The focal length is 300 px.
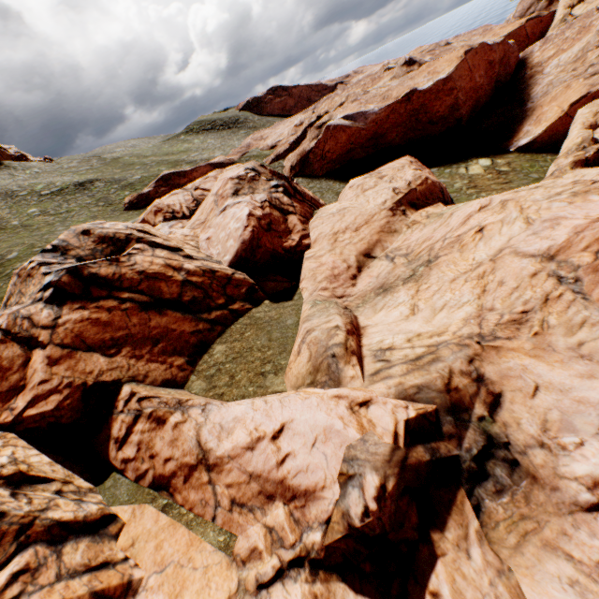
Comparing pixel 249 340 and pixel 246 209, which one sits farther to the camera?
pixel 246 209

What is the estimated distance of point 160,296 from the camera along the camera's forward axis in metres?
17.5

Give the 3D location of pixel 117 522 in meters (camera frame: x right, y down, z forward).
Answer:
(-6.63, 8.13, 10.91)

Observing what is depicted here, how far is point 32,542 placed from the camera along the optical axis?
8766 mm

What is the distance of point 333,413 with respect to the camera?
11.2 metres

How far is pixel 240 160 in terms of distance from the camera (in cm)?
4759

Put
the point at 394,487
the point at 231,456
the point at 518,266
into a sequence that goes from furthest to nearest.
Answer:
the point at 518,266 > the point at 231,456 > the point at 394,487

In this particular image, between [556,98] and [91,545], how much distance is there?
52277 millimetres

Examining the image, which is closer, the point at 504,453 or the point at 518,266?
the point at 504,453

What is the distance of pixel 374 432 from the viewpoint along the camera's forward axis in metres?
10.2

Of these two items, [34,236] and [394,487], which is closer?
[394,487]

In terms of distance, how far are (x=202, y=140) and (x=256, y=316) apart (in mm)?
57973

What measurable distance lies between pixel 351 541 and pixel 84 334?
1463 cm

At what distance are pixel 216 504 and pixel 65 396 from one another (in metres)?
8.27

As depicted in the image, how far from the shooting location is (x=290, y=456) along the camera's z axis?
10.8 m

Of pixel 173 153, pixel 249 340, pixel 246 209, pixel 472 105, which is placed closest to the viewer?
pixel 249 340

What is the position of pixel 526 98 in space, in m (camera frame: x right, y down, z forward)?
(29.44, -26.04, 38.84)

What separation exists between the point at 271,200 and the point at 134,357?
625 inches

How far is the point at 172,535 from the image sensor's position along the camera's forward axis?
1067cm

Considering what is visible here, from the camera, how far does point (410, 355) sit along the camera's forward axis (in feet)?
41.7

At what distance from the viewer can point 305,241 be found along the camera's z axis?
23625 mm

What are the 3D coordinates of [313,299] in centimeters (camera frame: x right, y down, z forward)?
(85, -3, 1884)

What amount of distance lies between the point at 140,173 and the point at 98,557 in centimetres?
5317
